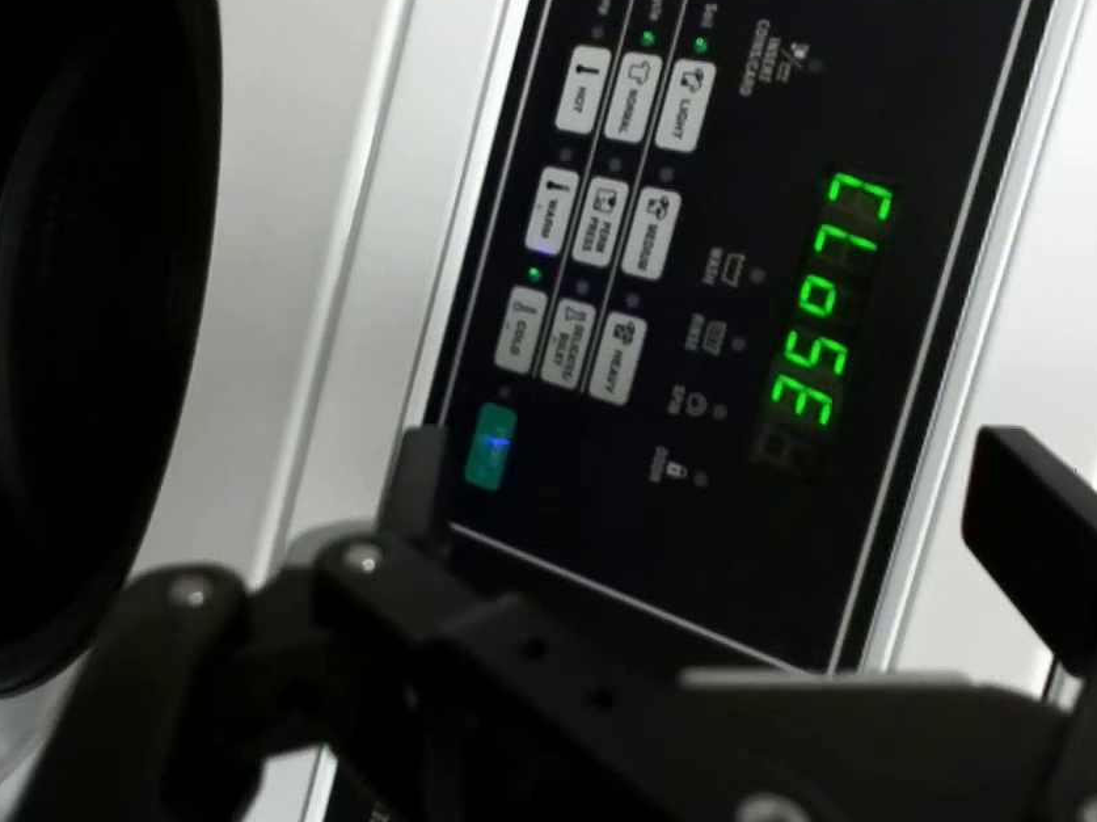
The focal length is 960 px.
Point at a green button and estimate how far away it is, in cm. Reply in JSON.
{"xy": [489, 446], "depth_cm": 27.3}
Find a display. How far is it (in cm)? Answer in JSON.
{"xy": [832, 298], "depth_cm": 23.3}
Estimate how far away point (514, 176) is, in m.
0.27
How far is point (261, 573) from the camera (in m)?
0.32
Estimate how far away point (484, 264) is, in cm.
27.7
